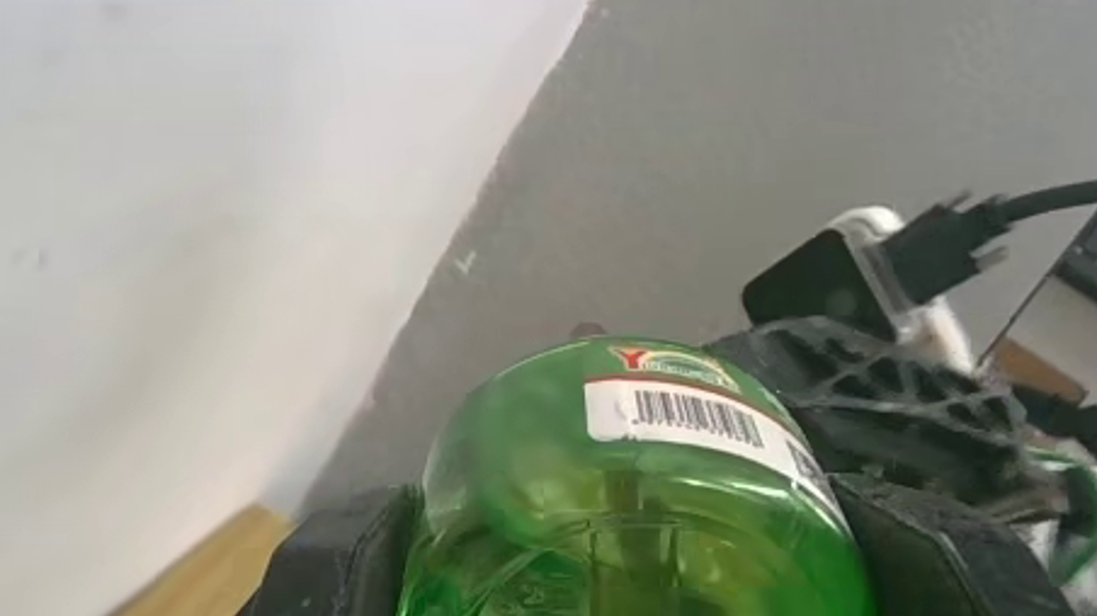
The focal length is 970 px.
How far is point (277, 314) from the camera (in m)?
0.40
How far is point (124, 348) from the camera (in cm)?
28.0
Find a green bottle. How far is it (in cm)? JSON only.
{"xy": [637, 607], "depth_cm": 8.6}
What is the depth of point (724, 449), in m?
0.08
